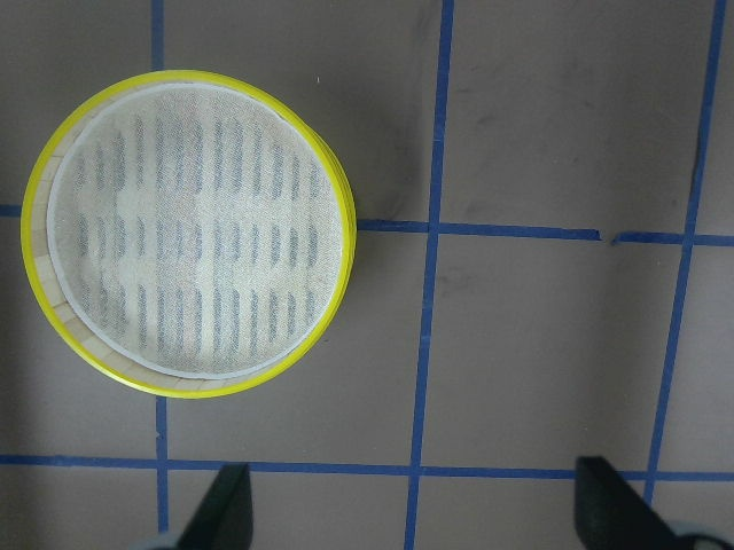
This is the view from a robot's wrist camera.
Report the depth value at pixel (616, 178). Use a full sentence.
From the viewpoint of this photo, pixel (616, 178) is 475 millimetres away.
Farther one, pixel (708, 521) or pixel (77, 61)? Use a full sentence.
When pixel (708, 521) and pixel (77, 61) are compared by camera distance, the farther is pixel (708, 521).
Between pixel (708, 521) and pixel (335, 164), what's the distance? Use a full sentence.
The distance separating pixel (708, 521) and pixel (335, 164) is roughly 523 millimetres.
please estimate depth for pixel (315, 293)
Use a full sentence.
Relative to the camera, pixel (315, 293) sits at a depth of 391 millimetres.
